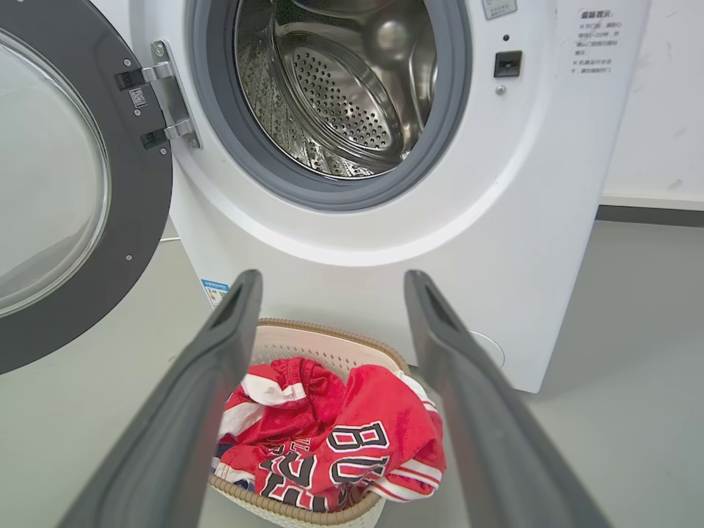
Seen from the camera, the surface at x=572, y=172 lies at a depth of 359 millimetres.
The surface at x=271, y=26 is more remote from the camera than the surface at x=367, y=302 by 159 millimetres.
The surface at x=535, y=268 sits 434 millimetres from the camera.
In this image, the depth of the surface at x=472, y=361 is roughly 77 millimetres.
